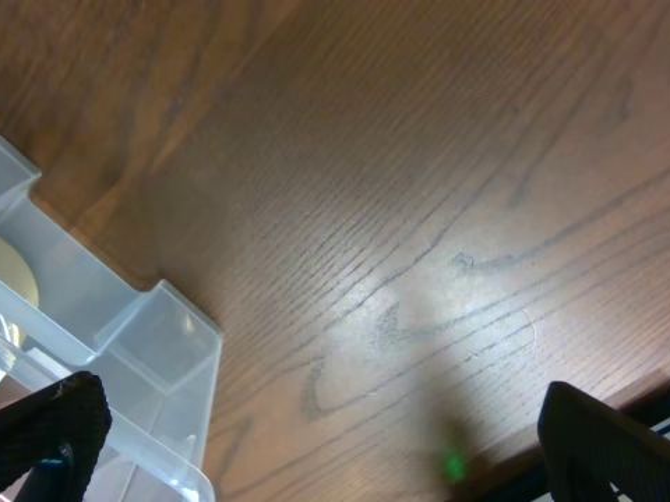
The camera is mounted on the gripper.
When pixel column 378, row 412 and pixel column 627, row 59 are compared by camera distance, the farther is pixel column 378, row 412.
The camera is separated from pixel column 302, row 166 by 0.282 m.
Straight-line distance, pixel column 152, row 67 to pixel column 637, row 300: 0.354 m.
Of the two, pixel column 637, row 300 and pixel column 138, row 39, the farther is pixel column 637, row 300.
